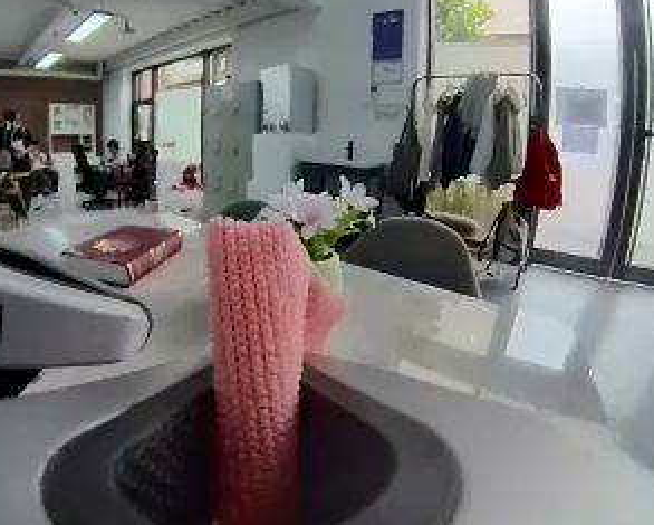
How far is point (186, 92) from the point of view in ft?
14.008

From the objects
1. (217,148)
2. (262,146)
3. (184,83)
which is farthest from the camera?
(184,83)

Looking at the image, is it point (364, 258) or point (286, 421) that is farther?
point (364, 258)

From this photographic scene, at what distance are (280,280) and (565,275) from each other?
3.416 m

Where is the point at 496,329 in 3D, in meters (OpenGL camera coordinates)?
(0.264, -0.110, -0.524)

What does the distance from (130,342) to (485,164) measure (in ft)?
8.839

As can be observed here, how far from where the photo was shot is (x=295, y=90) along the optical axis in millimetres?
3058

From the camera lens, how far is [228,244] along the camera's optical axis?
80mm

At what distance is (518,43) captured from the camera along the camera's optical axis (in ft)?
7.970

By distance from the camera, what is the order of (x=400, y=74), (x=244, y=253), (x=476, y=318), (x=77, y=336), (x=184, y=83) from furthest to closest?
(x=184, y=83) > (x=400, y=74) > (x=476, y=318) > (x=77, y=336) > (x=244, y=253)

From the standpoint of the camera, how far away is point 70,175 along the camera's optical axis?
14.532 ft

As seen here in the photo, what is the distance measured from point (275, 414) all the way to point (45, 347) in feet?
0.282

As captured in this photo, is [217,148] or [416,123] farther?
[217,148]

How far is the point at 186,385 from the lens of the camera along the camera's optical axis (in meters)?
0.085

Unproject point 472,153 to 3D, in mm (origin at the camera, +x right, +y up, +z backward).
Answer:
(1159, 808, -2499)

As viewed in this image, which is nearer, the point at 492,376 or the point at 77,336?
the point at 77,336

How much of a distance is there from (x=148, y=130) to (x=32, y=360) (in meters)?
5.592

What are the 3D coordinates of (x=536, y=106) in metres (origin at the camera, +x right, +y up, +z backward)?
(1.790, 1.187, -2.435)

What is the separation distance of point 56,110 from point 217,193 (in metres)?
3.347

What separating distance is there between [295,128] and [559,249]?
269.4 centimetres

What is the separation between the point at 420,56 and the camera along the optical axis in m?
2.677

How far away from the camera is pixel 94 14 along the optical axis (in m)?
2.467

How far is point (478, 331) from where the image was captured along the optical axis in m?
0.517
